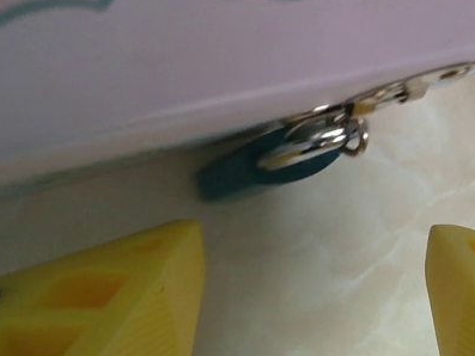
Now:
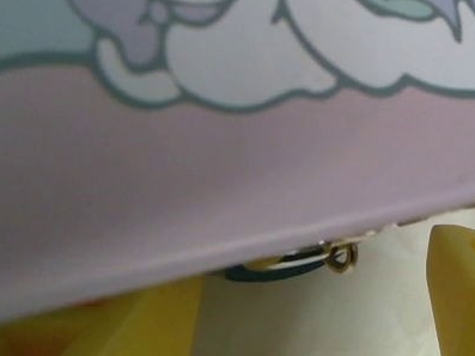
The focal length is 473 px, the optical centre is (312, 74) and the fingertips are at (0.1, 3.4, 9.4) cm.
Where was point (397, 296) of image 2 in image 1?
[379, 196]
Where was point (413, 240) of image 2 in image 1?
[393, 149]
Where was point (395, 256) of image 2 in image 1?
[377, 162]
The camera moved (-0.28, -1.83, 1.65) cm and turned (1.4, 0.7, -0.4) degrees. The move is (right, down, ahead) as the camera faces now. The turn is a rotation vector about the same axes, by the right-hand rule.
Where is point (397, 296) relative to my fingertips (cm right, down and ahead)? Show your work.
Same point in image 1: (379, 196)
Lens distortion: small
Without the rotation = (379, 196) rotated by (-1.4, -0.7, 0.4) degrees = (373, 209)
Shift in y = 209 - 296 = -87 px
Pixels from centre = 209 - 74 = 135 px
Depth = (focal length × move down - pixels from centre × move ahead) / shift = (473 × (-1.83) - 135 × 1.65) / (-87) = (-865.59 - 222.75) / (-87) = -1088.34 / (-87) = 12.5 cm
Right of the camera = (x - centre x) × depth / focal length = (397 - 312) × 12.5 / 473 = 2.2 cm
Down from the camera = (y - centre y) × depth / focal length = (296 - 74) × 12.5 / 473 = 5.9 cm
Offset = (right, down, depth) - fingertips = (2.2, 5.9, 12.5) - (0.1, 3.4, 9.4) = (2.1, 2.5, 3.1) cm
Between the fingers? no
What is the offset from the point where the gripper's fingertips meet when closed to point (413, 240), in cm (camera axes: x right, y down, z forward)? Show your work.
Same point in image 1: (393, 149)
Lens distortion: small
Without the rotation = (393, 149) rotated by (-1.4, -0.7, 0.4) degrees = (387, 161)
Shift in y = 161 - 240 = -79 px
Pixels from centre = 161 - 74 = 87 px
Depth = (focal length × move down - pixels from centre × move ahead) / shift = (473 × (-1.83) - 87 × 1.65) / (-79) = (-865.59 - 143.55) / (-79) = -1009.14 / (-79) = 12.8 cm
Right of the camera = (x - centre x) × depth / focal length = (413 - 312) × 12.8 / 473 = 2.7 cm
Down from the camera = (y - centre y) × depth / focal length = (240 - 74) × 12.8 / 473 = 4.5 cm
Offset = (right, down, depth) - fingertips = (2.7, 4.5, 12.8) - (0.1, 3.4, 9.4) = (2.6, 1.1, 3.4) cm
Between the fingers? no
